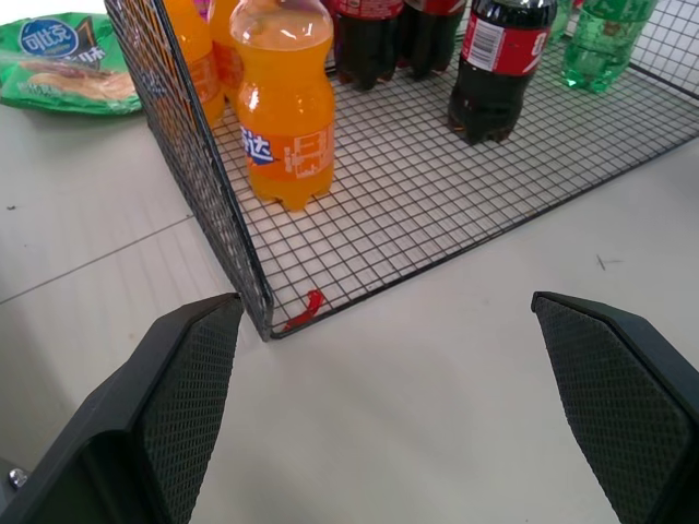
please estimate depth for the green chip bag at pixel (66, 66)
Answer in a sentence. Relative to the camera, the green chip bag at pixel (66, 66) sits at a depth of 37.8 centimeters.
How much distance lies between the green chip bag at pixel (66, 66) and the surface at (593, 31), point to point? Answer in a sentence. The estimated distance from the surface at (593, 31) to the green chip bag at pixel (66, 66) is 47.5 centimeters.
What's the as-the-crow-flies distance from the surface at (370, 352) to the surface at (593, 365)? Answer in a sentence. The distance from the surface at (370, 352) to the surface at (593, 365) is 16.6 centimeters.
Estimate depth: the surface at (370, 352). Answer in a sentence. Judging by eye, the surface at (370, 352) is 23.9 centimeters from the camera.
Which is at a greater distance from the camera, the surface at (593, 31) or the surface at (305, 223)? Answer in a sentence. Of the surface at (593, 31) and the surface at (305, 223), the camera is farther from the surface at (593, 31).
How much distance separates the camera from the surface at (459, 96)? Answer in a sentence. The surface at (459, 96) appears at a camera distance of 34.2 centimeters.
Work out how far the surface at (593, 365) is from the camera's viewpoint. Answer in a sentence. The depth of the surface at (593, 365) is 7.9 centimeters.
